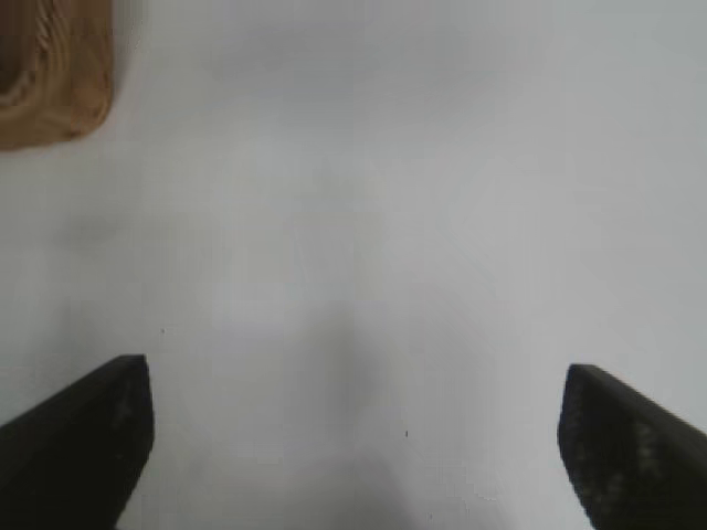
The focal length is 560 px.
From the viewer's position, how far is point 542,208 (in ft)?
0.960

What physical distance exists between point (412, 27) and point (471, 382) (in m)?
0.199

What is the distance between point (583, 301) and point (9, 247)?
0.314 meters

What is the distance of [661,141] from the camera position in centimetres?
29.2

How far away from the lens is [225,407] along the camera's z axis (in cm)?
28.9

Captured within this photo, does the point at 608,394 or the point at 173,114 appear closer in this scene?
the point at 608,394

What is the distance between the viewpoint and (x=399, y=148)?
30.5cm

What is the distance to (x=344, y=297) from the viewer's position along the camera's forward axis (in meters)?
0.294

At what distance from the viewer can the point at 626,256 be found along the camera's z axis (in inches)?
11.22

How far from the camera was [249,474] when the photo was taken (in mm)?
282

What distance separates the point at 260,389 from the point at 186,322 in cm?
5.4

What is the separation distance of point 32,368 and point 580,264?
29.6cm

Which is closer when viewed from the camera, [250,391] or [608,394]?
[608,394]

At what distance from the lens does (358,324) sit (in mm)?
291

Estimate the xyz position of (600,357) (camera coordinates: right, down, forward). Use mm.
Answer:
(121, 50, 278)

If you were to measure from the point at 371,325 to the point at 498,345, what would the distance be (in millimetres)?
65

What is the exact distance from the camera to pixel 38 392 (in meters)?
0.299

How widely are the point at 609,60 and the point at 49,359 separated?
34.4 cm

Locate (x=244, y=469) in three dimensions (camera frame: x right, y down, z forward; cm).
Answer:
(-5.7, 10.8, 28.3)

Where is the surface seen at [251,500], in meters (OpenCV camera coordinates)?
(-0.053, 0.122, 0.280)
